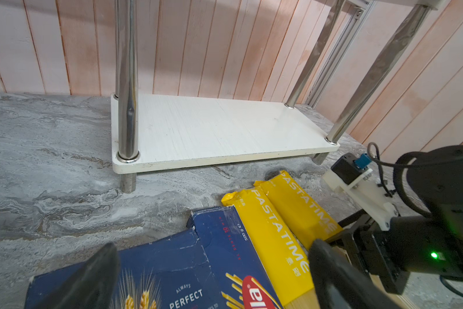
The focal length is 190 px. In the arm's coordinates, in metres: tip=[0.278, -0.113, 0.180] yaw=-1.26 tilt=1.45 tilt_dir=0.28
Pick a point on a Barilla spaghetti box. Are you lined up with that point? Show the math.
Barilla spaghetti box: pixel (237, 267)
Where the gripper would land, going straight down: below the image
Offset right in the image ≈ 0.057 m
Offset up in the image ≈ 0.056 m
Image right, in the arm's axes = (cos(yaw), sin(yaw)) = (cos(-1.26), sin(-1.26)) = (0.306, -0.952)
Image up, in the arm's axes = (-sin(yaw), cos(yaw)) = (0.952, 0.306)
Move = offset right × image right + offset up × image up = 0.057 × (0.306, -0.952) + 0.056 × (0.952, 0.306) = (0.071, -0.037) m
Goal = tip + move = (0.278, -0.113) + (0.071, -0.037) = (0.349, -0.150) m
Distance to move = √(0.071² + (-0.037)²) = 0.080 m
Lined up (within 0.02 m)? 0.080 ≥ 0.02, so no
